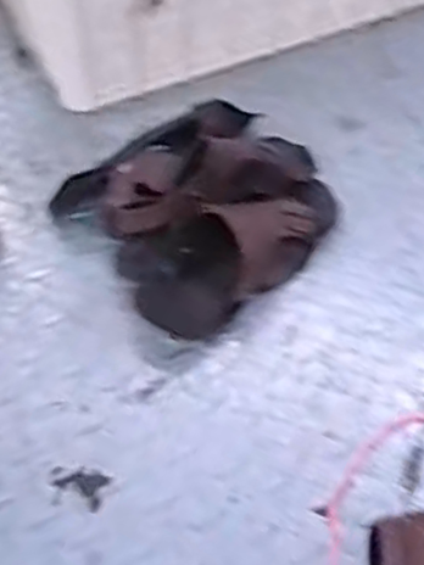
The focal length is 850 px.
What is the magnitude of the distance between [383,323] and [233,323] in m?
0.14

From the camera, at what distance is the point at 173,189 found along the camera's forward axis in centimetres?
82.9

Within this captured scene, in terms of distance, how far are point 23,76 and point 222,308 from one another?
1.538 feet

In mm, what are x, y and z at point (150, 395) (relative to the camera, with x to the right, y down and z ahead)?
(-55, 101, 776)

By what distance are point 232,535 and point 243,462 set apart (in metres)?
0.07

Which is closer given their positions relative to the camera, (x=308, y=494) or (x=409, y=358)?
(x=308, y=494)

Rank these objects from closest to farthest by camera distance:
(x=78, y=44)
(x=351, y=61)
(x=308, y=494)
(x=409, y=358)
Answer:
1. (x=308, y=494)
2. (x=409, y=358)
3. (x=78, y=44)
4. (x=351, y=61)

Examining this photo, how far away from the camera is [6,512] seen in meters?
0.71

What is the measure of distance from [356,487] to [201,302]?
8.80 inches

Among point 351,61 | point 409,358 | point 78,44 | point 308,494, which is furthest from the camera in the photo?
point 351,61

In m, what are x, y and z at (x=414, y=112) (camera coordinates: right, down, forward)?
(0.242, -0.203, 0.991)

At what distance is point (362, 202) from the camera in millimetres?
914

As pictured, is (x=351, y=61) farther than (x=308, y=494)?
Yes

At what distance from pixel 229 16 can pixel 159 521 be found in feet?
1.96

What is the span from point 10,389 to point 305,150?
16.31 inches

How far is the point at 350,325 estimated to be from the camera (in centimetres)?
81.2

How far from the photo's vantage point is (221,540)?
691mm

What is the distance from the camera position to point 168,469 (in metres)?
0.73

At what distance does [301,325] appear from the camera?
2.679 feet

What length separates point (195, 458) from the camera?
2.426ft

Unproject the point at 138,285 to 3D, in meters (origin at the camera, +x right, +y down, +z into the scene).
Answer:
(-0.072, 0.002, 0.832)

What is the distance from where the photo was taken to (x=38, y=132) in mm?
1015

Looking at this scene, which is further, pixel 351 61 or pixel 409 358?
pixel 351 61
